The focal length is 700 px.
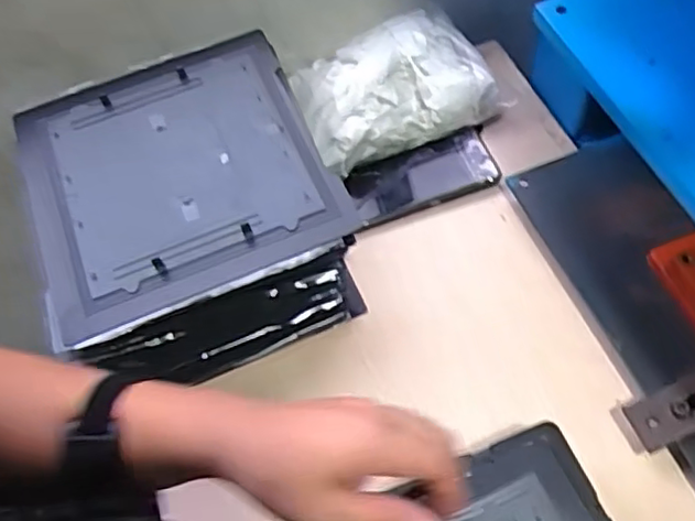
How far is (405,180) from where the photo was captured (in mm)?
717

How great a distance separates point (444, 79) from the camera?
2.214 ft

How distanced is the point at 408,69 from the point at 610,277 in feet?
0.898

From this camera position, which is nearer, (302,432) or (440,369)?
(302,432)

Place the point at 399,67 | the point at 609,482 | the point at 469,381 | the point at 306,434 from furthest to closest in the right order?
the point at 399,67 → the point at 469,381 → the point at 609,482 → the point at 306,434

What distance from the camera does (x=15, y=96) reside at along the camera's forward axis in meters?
0.640

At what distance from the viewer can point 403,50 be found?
0.676 metres

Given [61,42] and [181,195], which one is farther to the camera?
[61,42]

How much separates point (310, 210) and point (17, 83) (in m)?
0.310

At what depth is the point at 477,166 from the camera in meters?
0.698

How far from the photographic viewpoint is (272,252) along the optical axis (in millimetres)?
517

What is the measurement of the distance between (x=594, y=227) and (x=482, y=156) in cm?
13.4

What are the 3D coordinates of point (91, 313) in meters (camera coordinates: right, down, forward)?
(-0.184, 0.038, 0.508)

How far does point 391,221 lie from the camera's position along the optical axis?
678 millimetres

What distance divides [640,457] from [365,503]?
0.986 feet

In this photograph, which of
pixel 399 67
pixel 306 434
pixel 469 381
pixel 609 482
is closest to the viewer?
pixel 306 434

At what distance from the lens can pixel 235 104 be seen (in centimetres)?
58.3

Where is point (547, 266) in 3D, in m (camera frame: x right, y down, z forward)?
(0.184, 0.005, 0.641)

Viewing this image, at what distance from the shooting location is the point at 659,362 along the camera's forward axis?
56.5cm

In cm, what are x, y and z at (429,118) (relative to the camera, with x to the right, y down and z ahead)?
(8.0, -14.0, 69.0)

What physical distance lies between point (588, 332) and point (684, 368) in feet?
0.278

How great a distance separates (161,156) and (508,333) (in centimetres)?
33.1
